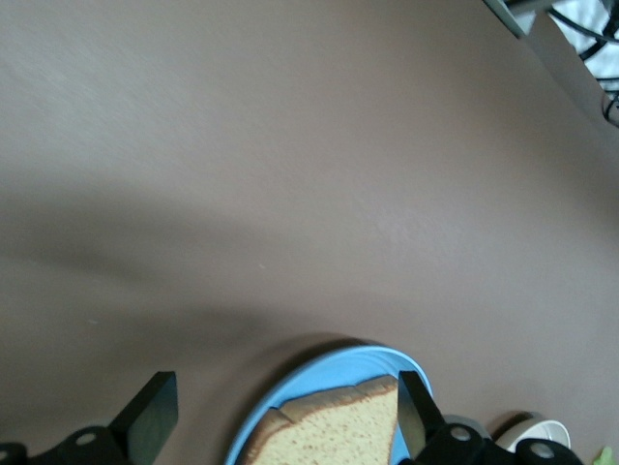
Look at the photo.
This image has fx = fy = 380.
Q1. lateral delta fingertips to the toast seen at (x=338, y=434)
I need it in inches.
A1. right 1.2 inches

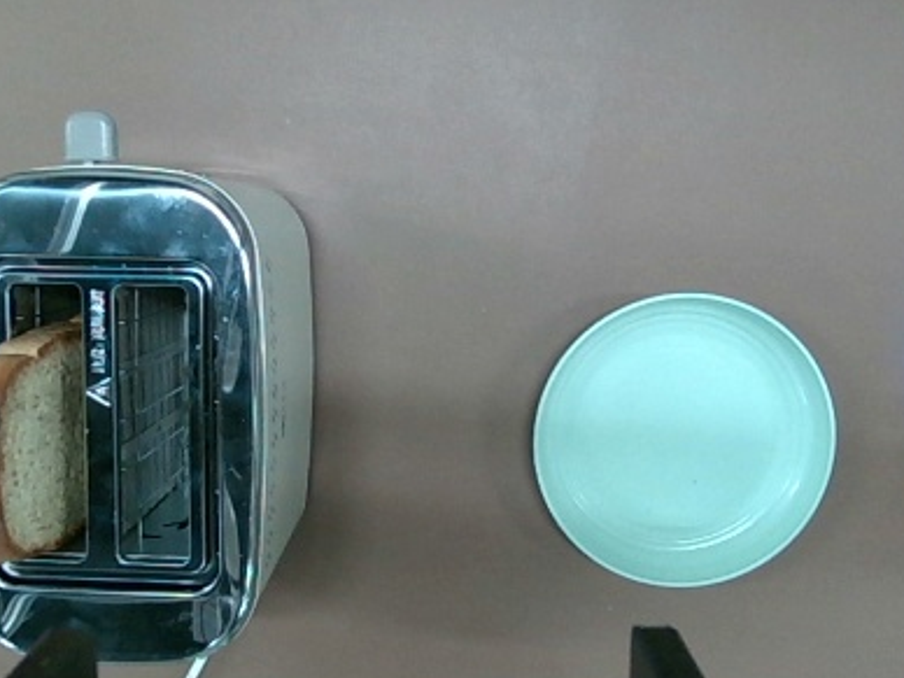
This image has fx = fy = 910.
Q2. lateral delta fingertips to the toaster seen at (x=269, y=390)
I need it in inches.
A2. left 2.7 inches

